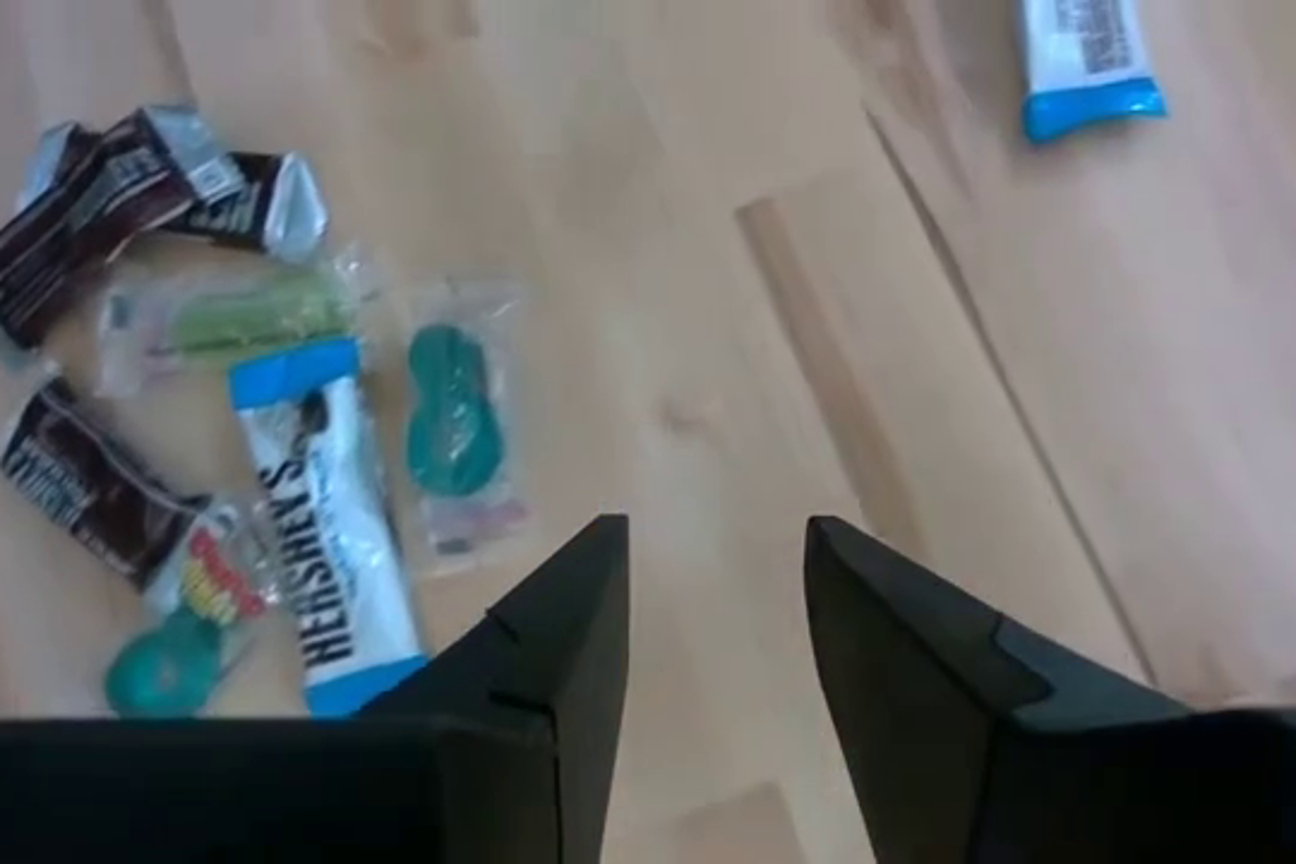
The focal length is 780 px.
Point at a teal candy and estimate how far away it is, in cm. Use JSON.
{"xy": [164, 673], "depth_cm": 18.8}
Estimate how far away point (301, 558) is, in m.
0.187
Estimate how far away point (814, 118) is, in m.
0.207
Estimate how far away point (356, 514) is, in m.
0.188
